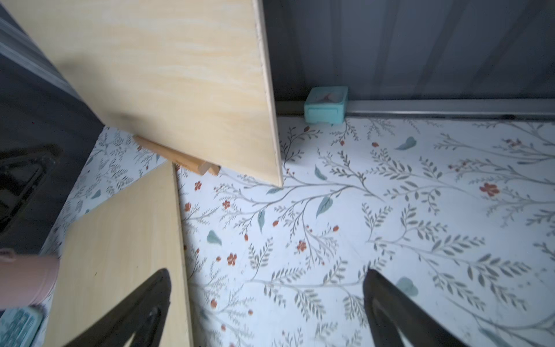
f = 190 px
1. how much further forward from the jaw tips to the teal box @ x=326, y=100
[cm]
about 24.7 cm
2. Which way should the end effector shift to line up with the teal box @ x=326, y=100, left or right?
right
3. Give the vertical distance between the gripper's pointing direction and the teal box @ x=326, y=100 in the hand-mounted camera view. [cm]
up: 4.4 cm
